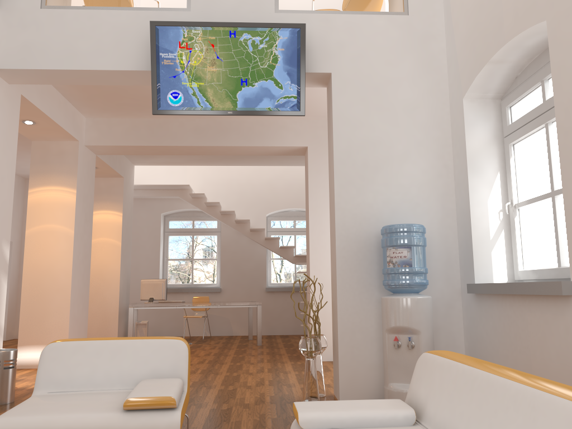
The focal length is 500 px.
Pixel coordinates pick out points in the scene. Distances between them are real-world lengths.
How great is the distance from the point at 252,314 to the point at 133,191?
11.7ft

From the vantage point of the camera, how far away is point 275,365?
21.0ft

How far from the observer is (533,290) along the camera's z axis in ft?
10.3

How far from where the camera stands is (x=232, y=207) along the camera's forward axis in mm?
10913

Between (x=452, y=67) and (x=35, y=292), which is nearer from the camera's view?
(x=452, y=67)

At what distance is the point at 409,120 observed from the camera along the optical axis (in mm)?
4660

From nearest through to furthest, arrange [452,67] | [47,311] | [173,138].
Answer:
1. [452,67]
2. [47,311]
3. [173,138]

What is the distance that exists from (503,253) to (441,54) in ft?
6.55

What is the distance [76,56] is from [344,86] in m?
2.51

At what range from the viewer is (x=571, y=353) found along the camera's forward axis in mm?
2858

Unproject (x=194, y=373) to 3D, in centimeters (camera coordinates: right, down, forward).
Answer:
(-107, 186, 577)

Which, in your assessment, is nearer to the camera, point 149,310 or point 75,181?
point 75,181

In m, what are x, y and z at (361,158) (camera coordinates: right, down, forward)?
(0.70, -0.52, 4.58)

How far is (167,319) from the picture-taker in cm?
1049

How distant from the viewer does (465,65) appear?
433 centimetres

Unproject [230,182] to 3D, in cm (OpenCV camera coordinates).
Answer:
(-122, -71, 1100)

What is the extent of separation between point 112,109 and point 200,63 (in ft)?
9.00

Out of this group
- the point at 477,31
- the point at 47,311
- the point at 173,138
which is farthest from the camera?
the point at 173,138

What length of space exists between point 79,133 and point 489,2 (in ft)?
17.4

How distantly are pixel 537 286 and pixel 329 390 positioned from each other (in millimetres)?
2365

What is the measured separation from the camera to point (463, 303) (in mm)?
4394

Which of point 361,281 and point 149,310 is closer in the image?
point 361,281

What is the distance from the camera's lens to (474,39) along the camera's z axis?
4150 millimetres
